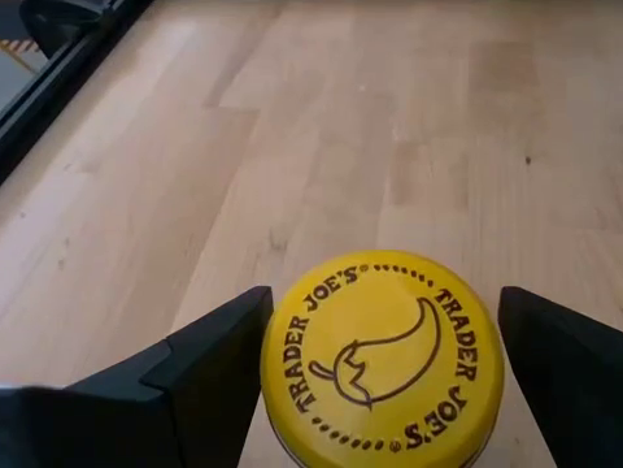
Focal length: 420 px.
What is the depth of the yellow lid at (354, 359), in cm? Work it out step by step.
True size: about 4.5 cm
Edge pixels: (261, 360), (501, 358)
Apparent size = sqrt((501 - 261)^2 + (360 - 358)^2) = 240 px
Depth = focal length * true size / apparent size = 420 * 4.5 / 240 = 7.9 cm
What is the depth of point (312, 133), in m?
0.28
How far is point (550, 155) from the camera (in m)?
0.24
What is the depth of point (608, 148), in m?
0.24
